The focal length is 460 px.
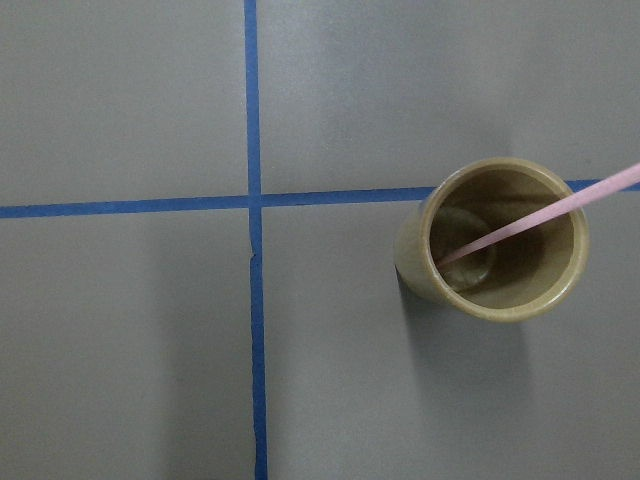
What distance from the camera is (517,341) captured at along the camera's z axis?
35.2 centimetres

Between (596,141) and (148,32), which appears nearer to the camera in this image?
(596,141)

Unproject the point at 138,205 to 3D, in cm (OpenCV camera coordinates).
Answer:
(-14.8, -2.7, 37.5)

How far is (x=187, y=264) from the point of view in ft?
1.212

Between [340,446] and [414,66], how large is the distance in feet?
0.996

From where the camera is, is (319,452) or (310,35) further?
(310,35)

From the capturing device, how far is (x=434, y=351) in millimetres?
355

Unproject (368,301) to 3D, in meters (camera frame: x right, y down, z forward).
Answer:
(0.037, 0.049, 0.360)

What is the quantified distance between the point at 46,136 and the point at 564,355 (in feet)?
1.469

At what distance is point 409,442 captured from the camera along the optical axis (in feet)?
1.152

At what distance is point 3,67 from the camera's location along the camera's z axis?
38.8 centimetres

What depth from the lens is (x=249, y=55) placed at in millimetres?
378

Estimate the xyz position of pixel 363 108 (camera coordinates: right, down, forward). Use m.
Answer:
(0.034, -0.104, 0.371)

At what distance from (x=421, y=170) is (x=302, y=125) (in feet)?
0.333

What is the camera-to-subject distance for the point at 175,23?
0.383 metres

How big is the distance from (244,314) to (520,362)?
0.215m

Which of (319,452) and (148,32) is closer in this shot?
(319,452)

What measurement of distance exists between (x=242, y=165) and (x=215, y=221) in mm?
50

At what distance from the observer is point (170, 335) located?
1.202ft

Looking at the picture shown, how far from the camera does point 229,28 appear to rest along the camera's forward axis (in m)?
0.381

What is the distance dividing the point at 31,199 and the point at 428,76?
13.32 inches
